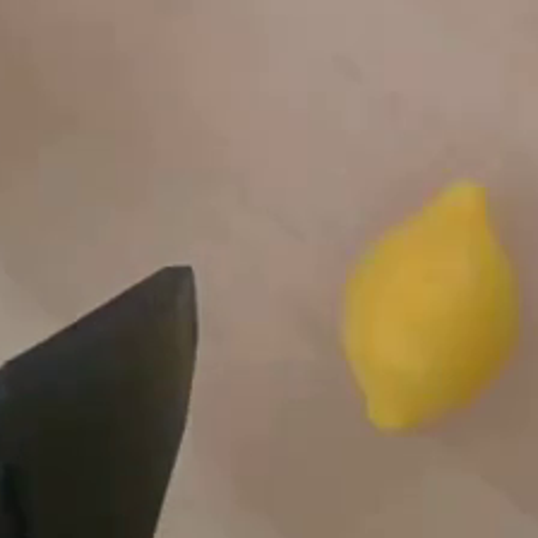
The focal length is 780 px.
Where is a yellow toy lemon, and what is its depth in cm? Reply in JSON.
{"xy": [428, 332], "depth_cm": 18.4}
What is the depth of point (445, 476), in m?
0.21
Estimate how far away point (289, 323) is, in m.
0.23
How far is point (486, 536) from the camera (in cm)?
21.1
